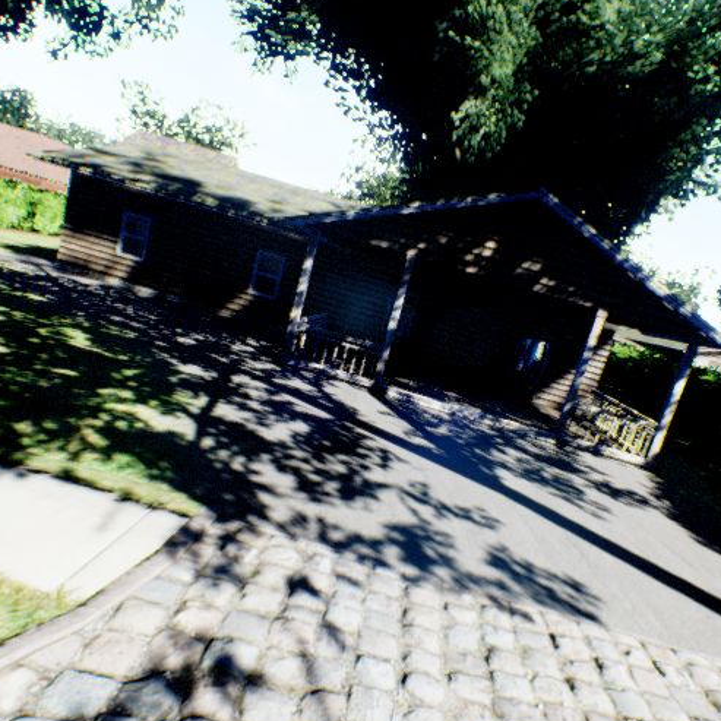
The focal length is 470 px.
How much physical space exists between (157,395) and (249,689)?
5.77m

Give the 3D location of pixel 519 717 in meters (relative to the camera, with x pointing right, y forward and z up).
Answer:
(1.15, 3.25, -2.57)

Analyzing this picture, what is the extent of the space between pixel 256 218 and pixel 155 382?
8.88 metres

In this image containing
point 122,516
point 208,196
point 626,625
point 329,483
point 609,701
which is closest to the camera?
point 609,701

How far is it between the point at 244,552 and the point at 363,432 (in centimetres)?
453

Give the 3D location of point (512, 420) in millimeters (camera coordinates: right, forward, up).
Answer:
(4275, 12724, -1689)

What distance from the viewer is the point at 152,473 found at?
5.51m

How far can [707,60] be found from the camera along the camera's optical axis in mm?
14770

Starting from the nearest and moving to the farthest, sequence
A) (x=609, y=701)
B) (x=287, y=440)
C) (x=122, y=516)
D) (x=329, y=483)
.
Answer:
(x=609, y=701) → (x=122, y=516) → (x=329, y=483) → (x=287, y=440)

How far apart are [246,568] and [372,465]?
3340 millimetres

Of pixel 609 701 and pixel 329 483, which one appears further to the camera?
pixel 329 483

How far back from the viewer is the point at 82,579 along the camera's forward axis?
3578 millimetres

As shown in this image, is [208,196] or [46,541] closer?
[46,541]

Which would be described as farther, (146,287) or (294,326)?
(146,287)

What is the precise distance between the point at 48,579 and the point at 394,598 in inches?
107

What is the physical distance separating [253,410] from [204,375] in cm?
192

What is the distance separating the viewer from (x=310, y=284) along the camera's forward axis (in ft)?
56.4

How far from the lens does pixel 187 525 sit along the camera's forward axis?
4.53 meters

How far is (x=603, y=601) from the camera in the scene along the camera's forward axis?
5089mm

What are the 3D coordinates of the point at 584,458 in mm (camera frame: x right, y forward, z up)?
(5565, 11141, -2441)

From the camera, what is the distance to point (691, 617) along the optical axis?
519cm

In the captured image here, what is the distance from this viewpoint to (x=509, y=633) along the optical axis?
416 cm

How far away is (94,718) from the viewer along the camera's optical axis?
2.69 meters
